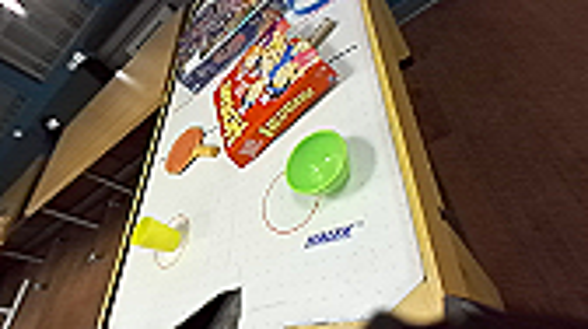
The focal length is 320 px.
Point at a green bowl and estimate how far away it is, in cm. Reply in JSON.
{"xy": [316, 169], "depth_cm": 52.7}
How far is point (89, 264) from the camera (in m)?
2.803
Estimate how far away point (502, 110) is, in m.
1.219
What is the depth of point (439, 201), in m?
0.477
